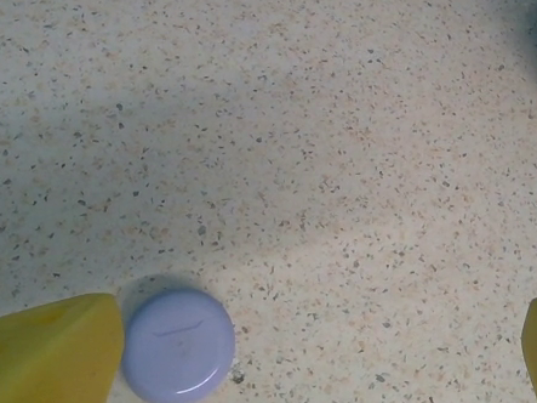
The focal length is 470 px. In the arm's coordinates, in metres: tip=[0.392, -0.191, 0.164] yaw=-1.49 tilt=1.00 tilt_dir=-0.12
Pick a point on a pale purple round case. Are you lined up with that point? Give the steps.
Pale purple round case: pixel (176, 348)
Spot straight below the gripper: (230, 366)
Gap right in the image ≈ -0.024 m
Gap up in the image ≈ 0.005 m
Image right, in the arm's axes = (cos(yaw), sin(yaw)) = (cos(-1.49), sin(-1.49)) = (0.081, -0.997)
Image up, in the arm's axes = (-sin(yaw), cos(yaw)) = (0.997, 0.081)
Move = gap right × image right + gap up × image up = -0.024 × (0.081, -0.997) + 0.005 × (0.997, 0.081) = (0.003, 0.024) m
New position = tip + move = (0.392, -0.191) + (0.003, 0.024) = (0.395, -0.167) m
Length of the move = √(0.003² + 0.024²) = 0.024 m
Lined up (within 0.02 m)? 0.024 ≥ 0.02, so no
